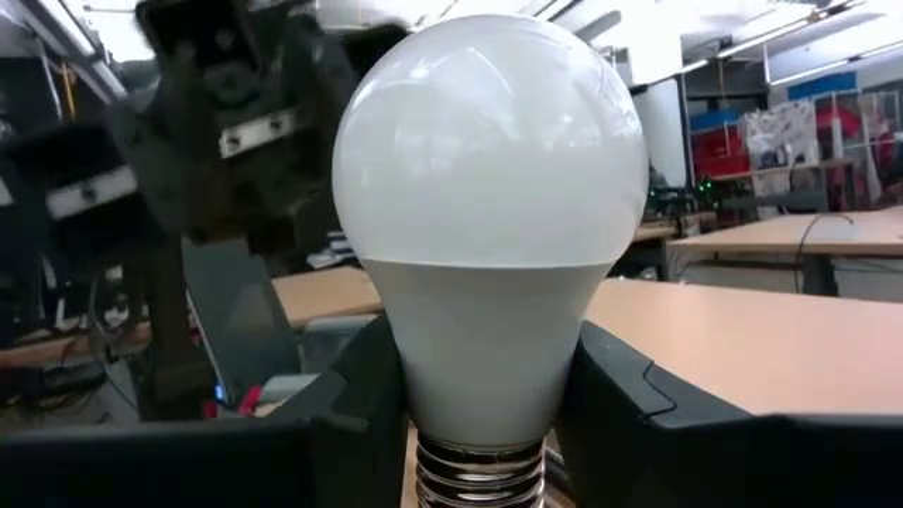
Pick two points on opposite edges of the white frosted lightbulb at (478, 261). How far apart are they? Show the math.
Real size: about 4.4 cm
Endpoints: (360, 261), (617, 261)
Apparent size = 617 - 360 = 257 px
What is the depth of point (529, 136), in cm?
6.9
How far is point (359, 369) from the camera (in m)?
0.073
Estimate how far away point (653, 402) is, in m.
0.063
